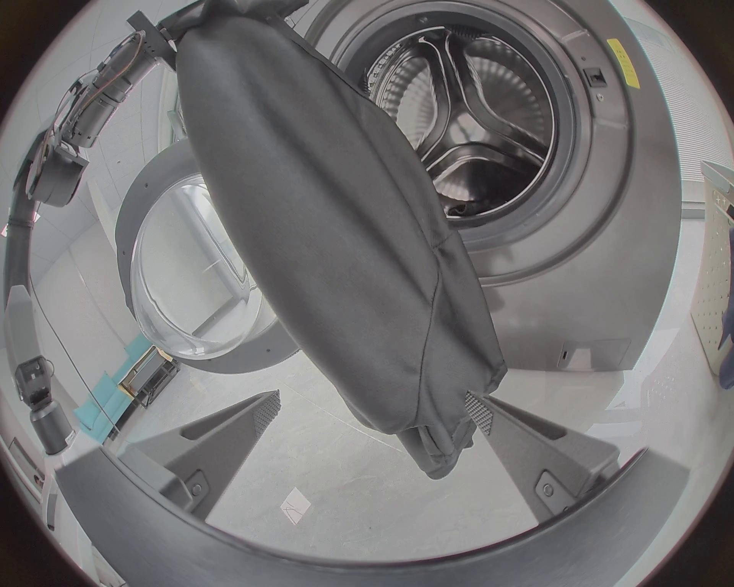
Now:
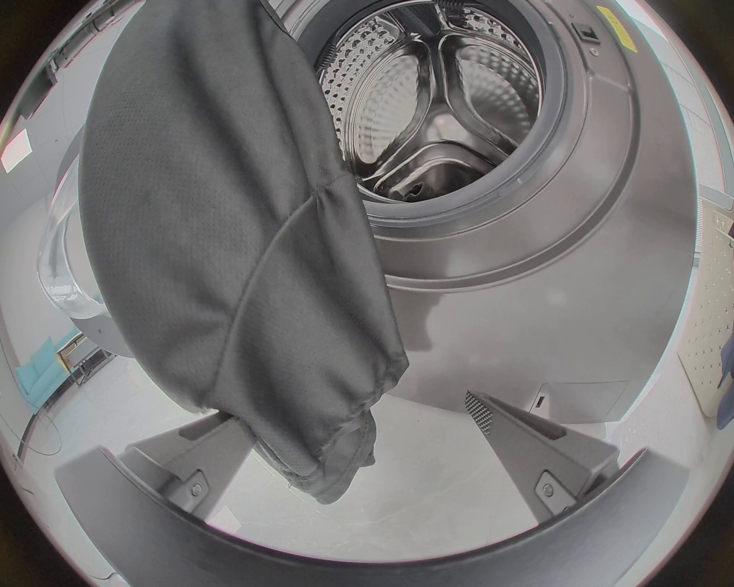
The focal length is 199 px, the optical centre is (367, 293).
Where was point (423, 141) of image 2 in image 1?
[449, 141]
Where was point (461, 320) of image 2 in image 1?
[508, 302]
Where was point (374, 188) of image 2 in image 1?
hidden
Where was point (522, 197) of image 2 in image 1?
[544, 220]
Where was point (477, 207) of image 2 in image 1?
[514, 229]
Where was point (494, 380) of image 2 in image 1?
[536, 341]
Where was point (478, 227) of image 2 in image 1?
[515, 241]
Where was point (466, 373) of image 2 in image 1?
[514, 338]
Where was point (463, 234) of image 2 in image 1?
[505, 246]
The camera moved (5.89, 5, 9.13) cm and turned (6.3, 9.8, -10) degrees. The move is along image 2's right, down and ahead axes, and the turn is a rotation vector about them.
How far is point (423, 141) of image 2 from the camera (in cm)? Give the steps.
Same point in image 1: (449, 141)
Lens distortion: too large to triangulate
Depth by eye ≈ 35.6 cm
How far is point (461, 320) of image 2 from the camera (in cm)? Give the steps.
Same point in image 1: (508, 302)
Lens distortion: too large to triangulate
Depth by eye ≈ 21.2 cm
